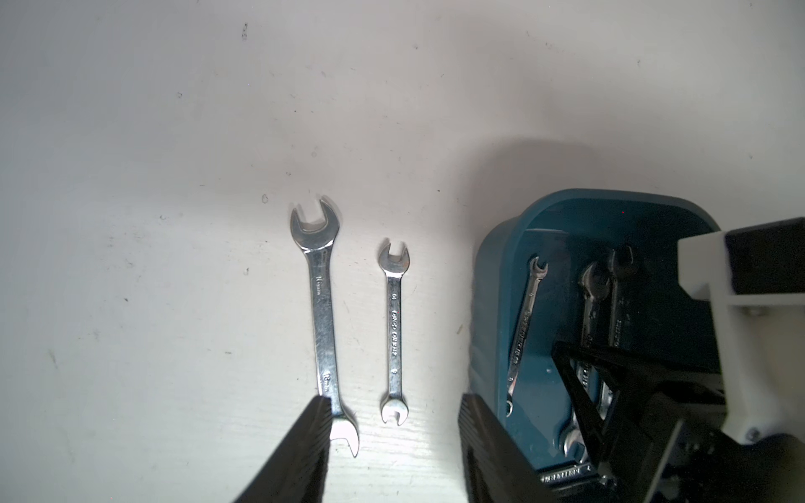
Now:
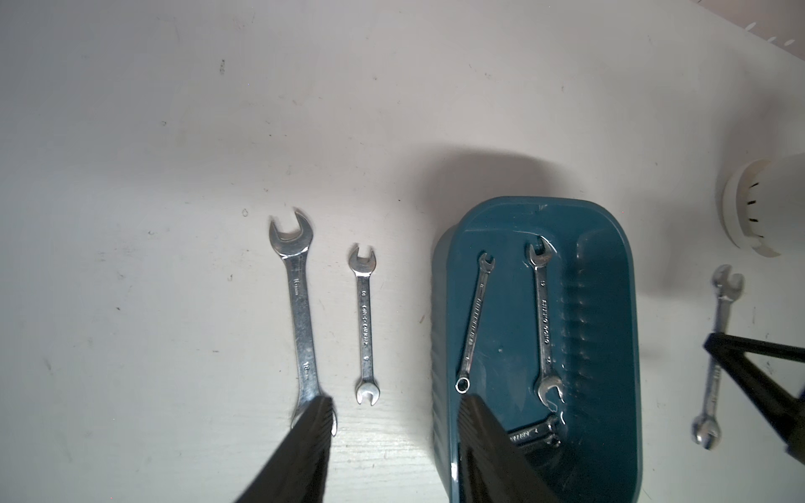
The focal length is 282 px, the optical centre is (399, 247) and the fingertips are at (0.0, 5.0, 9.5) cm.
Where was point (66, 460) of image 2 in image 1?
[68, 460]
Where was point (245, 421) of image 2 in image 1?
[258, 432]
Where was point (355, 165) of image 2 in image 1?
[390, 149]
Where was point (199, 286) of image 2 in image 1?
[212, 279]
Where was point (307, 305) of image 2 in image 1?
[330, 307]
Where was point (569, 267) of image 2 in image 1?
[656, 282]
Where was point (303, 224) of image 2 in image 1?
[329, 214]
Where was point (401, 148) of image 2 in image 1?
[444, 131]
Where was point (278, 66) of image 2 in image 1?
[305, 32]
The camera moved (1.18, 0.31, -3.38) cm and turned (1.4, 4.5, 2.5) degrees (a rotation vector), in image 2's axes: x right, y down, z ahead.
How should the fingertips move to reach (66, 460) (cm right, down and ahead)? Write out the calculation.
Match in image 1: (68, 460)
Lens distortion: small
Corrected for the turn = (68, 460) rotated by (-1.4, -4.5, -2.5) degrees = (13, 511)
Parallax in x = 13 - 66 = -53 px
Pixels from centre = 13 - 399 = -386 px
Depth = (focal length * move right - pixels from centre * move ahead) / parallax = (282 * 1.18 - (-386) * (-3.38)) / (-53) = (332.76 - 1304.68) / (-53) = -971.92 / (-53) = 18.3 cm
Right of the camera ~ -21.6 cm
Down from the camera ~ 13.1 cm
Offset = (right, down, depth) - fingertips = (-21.6, 13.1, 18.3) - (0.0, 5.0, 9.5) = (-21.6, 8.1, 8.8) cm
If I closed now, would that point be between the fingertips? no
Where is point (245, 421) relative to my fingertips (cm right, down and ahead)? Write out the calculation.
Match in image 1: (258, 432)
Lens distortion: small
Corrected for the turn = (258, 432) rotated by (-1.4, -4.5, -2.5) degrees = (235, 457)
Parallax in y = 457 - 421 = 36 px
Pixels from centre = 457 - 247 = 210 px
Depth = (focal length * move down - pixels from centre * move ahead) / parallax = (282 * 0.31 - 210 * (-3.38)) / 36 = (87.42 - (-709.8)) / 36 = 797.22 / 36 = 22.1 cm
Right of the camera ~ -12.0 cm
Down from the camera ~ 12.9 cm
Offset = (right, down, depth) - fingertips = (-12.0, 12.9, 22.1) - (0.0, 5.0, 9.5) = (-12.0, 7.9, 12.6) cm
If I closed now, would that point be between the fingertips? no
